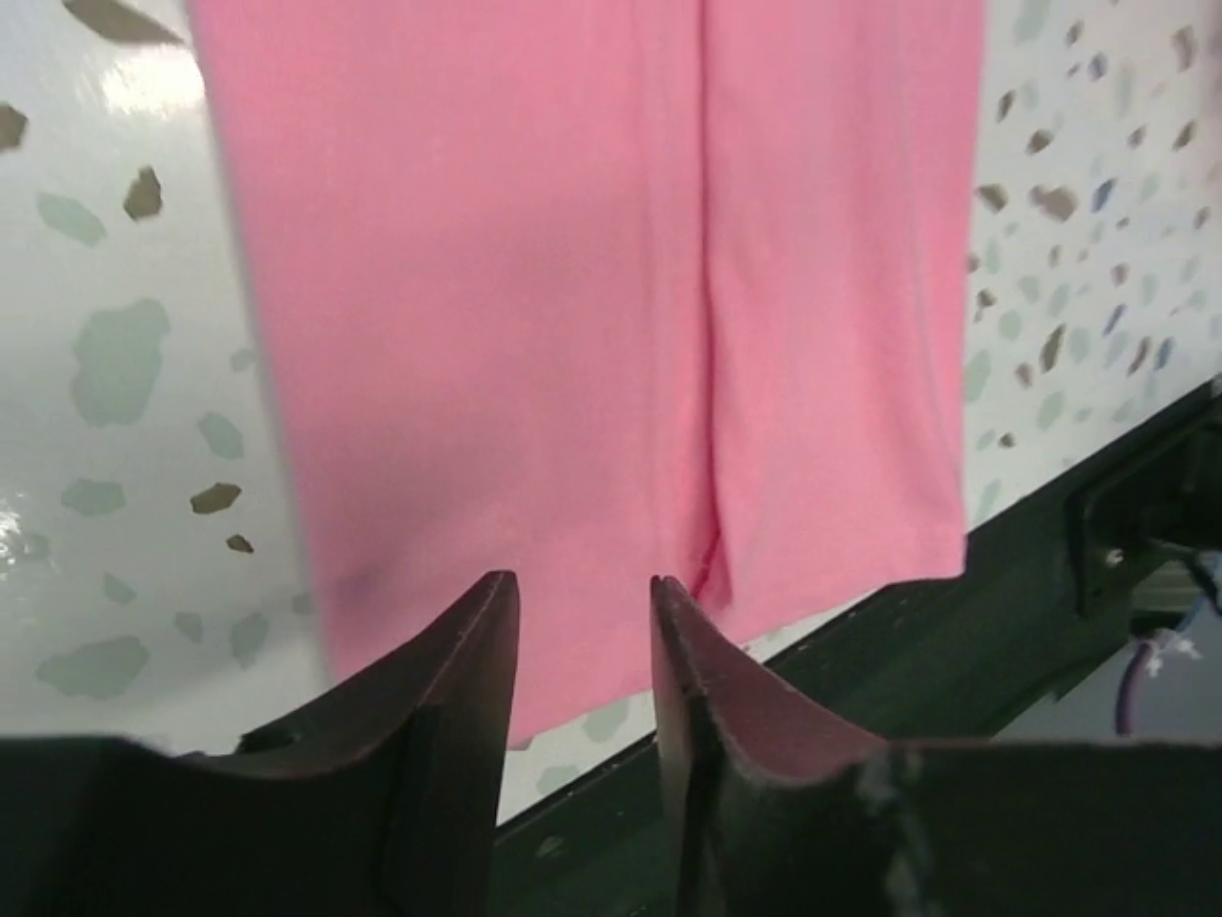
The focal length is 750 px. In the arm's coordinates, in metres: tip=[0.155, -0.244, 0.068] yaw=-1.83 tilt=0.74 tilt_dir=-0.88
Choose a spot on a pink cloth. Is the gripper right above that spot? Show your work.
Pink cloth: at (608, 268)
Going straight down, the gripper lands at: (482, 504)
Error right in the picture ≈ 0.037 m
Error up in the picture ≈ 0.062 m
Picture right, in the arm's axes = (cos(yaw), sin(yaw)) = (cos(-1.83), sin(-1.83)) = (-0.256, -0.967)
Picture up, in the arm's axes = (-sin(yaw), cos(yaw)) = (0.967, -0.256)
Move = error right × picture right + error up × picture up = 0.037 × (-0.256, -0.967) + 0.062 × (0.967, -0.256) = (0.050, -0.052) m
Target = tip + move = (0.155, -0.244) + (0.050, -0.052) = (0.205, -0.296) m
Length of the move = √(0.050² + (-0.052)²) = 0.072 m
Lined up (within 0.02 m)? 0.072 ≥ 0.02, so no
